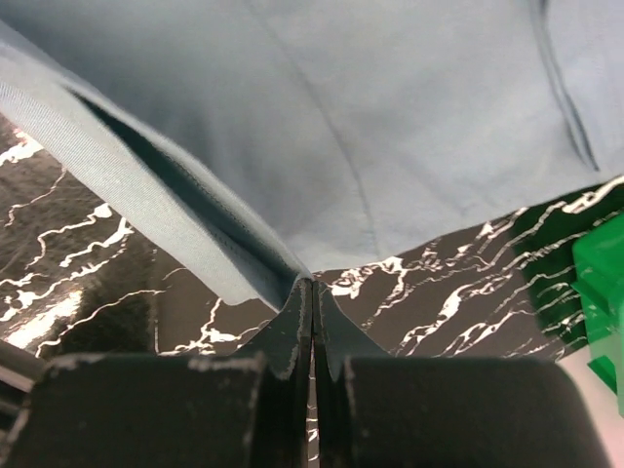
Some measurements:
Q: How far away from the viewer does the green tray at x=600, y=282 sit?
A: 26.8 cm
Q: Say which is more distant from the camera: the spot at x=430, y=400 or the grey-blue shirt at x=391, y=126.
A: The grey-blue shirt at x=391, y=126
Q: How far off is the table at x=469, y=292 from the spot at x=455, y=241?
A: 5.8 cm
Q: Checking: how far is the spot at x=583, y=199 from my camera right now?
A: 26.4 cm
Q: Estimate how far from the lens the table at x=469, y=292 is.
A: 29.2 cm
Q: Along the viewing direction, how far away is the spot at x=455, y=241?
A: 25.7 cm
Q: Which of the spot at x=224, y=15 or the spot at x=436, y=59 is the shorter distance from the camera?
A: The spot at x=224, y=15
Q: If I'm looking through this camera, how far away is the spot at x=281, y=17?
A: 15.5 cm
